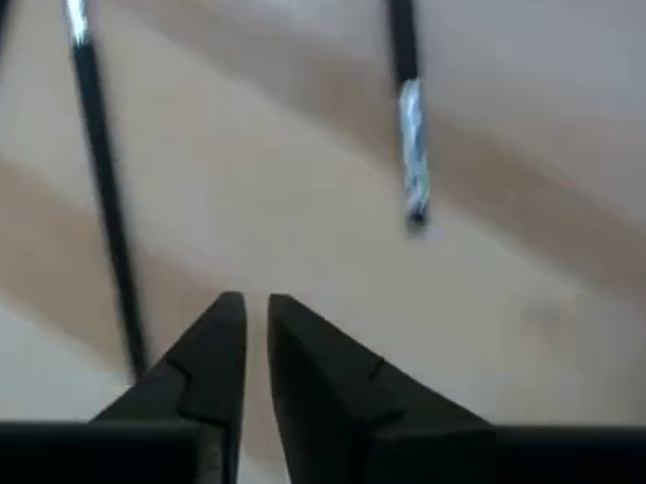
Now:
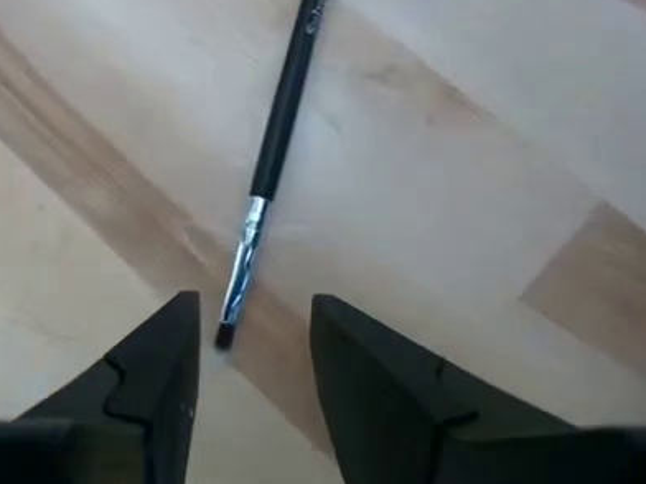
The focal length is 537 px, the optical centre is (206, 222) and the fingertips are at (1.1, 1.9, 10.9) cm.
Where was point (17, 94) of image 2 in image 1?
out of view
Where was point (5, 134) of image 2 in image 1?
[167, 29]
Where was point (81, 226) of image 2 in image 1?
[262, 102]
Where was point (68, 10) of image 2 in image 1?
out of view
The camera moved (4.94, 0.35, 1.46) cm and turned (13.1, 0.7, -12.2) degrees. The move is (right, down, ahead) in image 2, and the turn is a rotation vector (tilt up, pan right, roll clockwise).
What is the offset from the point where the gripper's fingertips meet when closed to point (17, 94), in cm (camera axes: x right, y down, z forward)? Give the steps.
In image 1: out of view, so can't triangulate
Estimated depth ≈ 14.5 cm
Right of the camera = (x - centre x) · depth / focal length = (17 - 206) · 14.5 / 537 = -5.1 cm
Down from the camera = (y - centre y) · depth / focal length = (94 - 222) · 14.5 / 537 = -3.5 cm
From the fingertips = (right, down, depth) - fingertips = (-5.1, -3.5, 14.5) - (1.1, 1.9, 10.9) = (-6.2, -5.4, 3.6) cm
Is that point where the fingertips would close? no
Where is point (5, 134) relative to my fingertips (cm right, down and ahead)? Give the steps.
In image 1: (167, 29)
Lens distortion: small
Corrected for the turn = (167, 29) rotated by (-13.1, -0.7, 12.2) degrees = (190, 154)
Parallax in x = 190 - 5 = 185 px
Pixels from centre = 190 - 206 = -16 px
Depth = (focal length · move right - pixels from centre · move ahead) / parallax = (537 · 4.94 - (-16) · 1.46) / 185 = (2652.78 - (-23.36)) / 185 = 2676.14 / 185 = 14.5 cm
Right of the camera = (x - centre x) · depth / focal length = (5 - 206) · 14.5 / 537 = -5.4 cm
Down from the camera = (y - centre y) · depth / focal length = (134 - 222) · 14.5 / 537 = -2.4 cm
From the fingertips = (right, down, depth) - fingertips = (-5.4, -2.4, 14.5) - (1.1, 1.9, 10.9) = (-6.5, -4.3, 3.6) cm
Is that point where the fingertips would close? no
